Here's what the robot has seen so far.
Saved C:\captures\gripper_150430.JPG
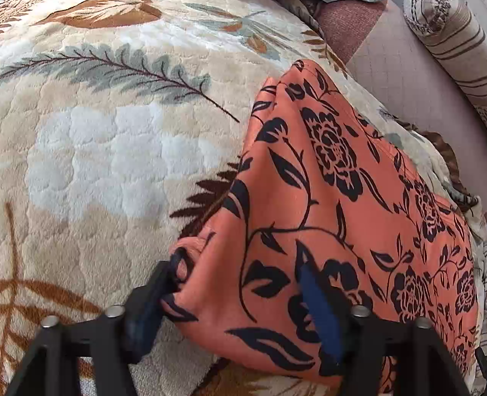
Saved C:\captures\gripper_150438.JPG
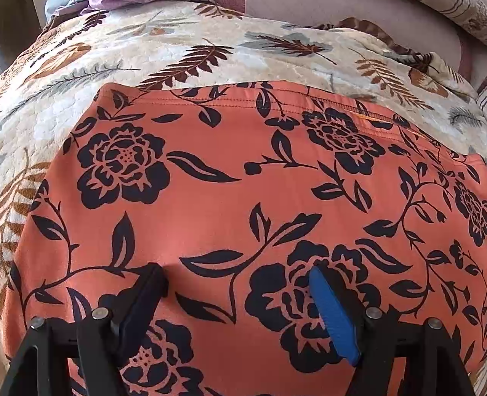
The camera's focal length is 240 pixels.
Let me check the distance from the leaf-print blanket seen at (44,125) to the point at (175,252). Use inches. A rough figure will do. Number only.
9
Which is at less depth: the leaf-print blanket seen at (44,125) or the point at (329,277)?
point at (329,277)
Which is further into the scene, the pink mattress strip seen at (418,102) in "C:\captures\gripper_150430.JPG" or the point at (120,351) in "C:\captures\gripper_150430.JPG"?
pink mattress strip seen at (418,102) in "C:\captures\gripper_150430.JPG"
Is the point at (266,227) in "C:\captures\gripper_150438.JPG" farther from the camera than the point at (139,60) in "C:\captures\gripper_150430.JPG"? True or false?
False.
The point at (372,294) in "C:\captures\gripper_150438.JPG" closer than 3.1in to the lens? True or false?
False.
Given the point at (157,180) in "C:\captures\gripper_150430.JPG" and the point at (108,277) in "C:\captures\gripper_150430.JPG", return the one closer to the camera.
point at (108,277) in "C:\captures\gripper_150430.JPG"
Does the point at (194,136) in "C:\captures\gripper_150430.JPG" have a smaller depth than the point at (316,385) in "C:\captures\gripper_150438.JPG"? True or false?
False.
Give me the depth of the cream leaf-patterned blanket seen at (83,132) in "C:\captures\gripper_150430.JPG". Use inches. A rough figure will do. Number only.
5
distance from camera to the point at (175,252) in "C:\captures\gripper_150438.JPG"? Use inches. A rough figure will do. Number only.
5
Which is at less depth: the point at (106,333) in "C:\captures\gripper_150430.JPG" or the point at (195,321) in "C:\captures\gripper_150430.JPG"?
point at (106,333) in "C:\captures\gripper_150430.JPG"
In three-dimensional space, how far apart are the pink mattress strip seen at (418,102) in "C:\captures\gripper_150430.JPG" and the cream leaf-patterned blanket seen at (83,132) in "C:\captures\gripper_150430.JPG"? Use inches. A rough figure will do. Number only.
21
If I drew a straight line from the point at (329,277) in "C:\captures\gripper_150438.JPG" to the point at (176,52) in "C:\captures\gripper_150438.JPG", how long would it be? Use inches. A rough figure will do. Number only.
12
